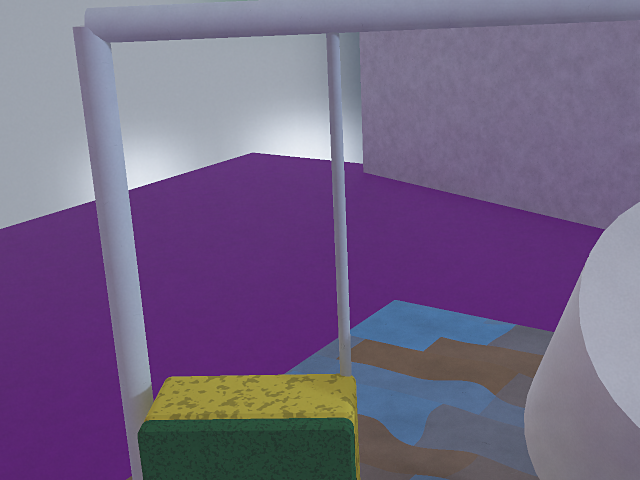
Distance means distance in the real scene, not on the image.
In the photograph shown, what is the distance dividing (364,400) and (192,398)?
0.490m

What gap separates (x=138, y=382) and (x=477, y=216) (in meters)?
4.292

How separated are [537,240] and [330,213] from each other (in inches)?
47.24

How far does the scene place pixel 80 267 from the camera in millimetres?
3936

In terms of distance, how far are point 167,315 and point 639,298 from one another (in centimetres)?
318.1

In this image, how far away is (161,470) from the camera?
243 millimetres

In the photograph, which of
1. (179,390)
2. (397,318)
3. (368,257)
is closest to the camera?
(179,390)

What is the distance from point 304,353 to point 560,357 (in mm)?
2698

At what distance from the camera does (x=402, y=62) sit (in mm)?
5046

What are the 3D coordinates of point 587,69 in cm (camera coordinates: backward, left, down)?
(-401.4, -131.5, -83.8)

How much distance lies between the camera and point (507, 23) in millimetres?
227

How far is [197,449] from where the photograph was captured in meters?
0.240

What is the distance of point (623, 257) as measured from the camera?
0.231 m

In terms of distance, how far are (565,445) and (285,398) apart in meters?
0.092

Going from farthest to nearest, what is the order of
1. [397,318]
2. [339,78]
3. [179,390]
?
[397,318] → [179,390] → [339,78]

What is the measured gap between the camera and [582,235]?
13.314ft

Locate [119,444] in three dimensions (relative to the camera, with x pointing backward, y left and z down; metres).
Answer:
(-2.391, 0.587, 0.599)

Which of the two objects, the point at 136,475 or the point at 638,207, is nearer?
the point at 638,207

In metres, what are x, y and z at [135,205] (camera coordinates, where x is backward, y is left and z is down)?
(-5.011, 1.133, -0.212)

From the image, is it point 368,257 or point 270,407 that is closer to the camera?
point 270,407

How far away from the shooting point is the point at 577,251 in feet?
12.576

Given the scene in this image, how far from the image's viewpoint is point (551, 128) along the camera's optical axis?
4.262 meters
